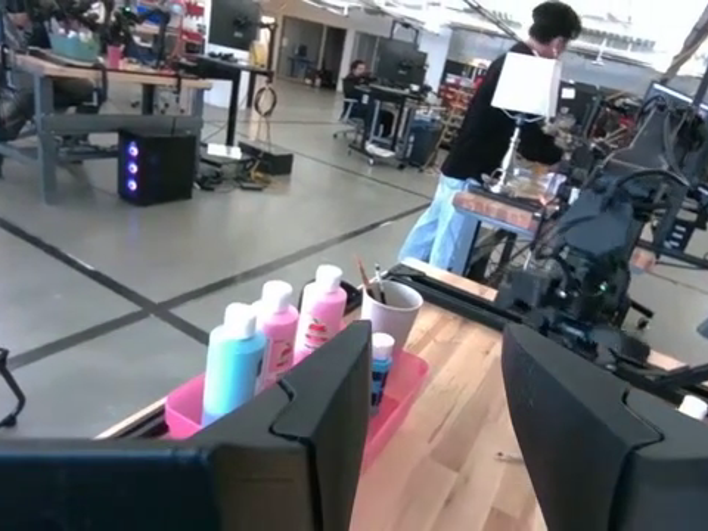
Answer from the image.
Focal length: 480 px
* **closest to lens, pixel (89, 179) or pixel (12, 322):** pixel (12, 322)
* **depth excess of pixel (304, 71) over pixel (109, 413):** 4.18 metres
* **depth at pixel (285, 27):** 5.73 metres
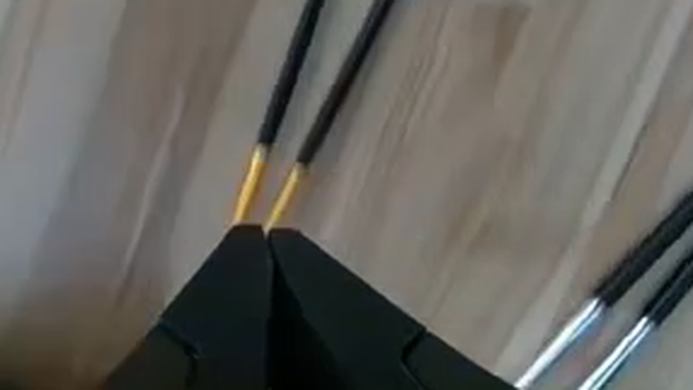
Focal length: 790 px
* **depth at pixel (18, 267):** 0.23 metres
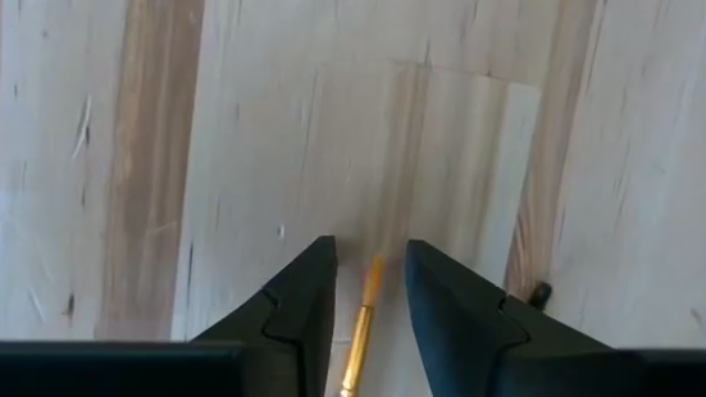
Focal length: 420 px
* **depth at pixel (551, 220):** 0.12 metres
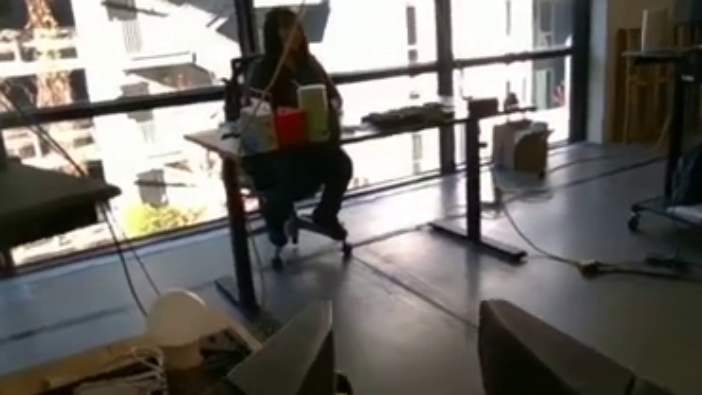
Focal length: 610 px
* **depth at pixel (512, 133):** 4.73 metres
